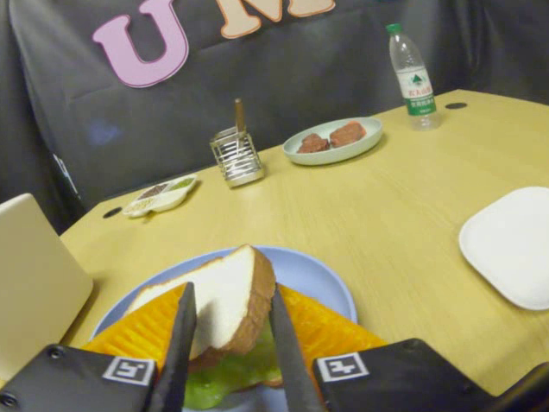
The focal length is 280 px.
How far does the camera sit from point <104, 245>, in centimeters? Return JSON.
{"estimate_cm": 45.0}
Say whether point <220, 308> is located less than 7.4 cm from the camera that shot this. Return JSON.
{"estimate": false}
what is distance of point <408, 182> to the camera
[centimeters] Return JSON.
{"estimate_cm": 33.9}
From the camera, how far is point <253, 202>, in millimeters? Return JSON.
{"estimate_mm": 435}
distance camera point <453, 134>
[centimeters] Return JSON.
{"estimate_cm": 42.4}
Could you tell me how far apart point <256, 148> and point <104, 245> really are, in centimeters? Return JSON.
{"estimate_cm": 53.6}
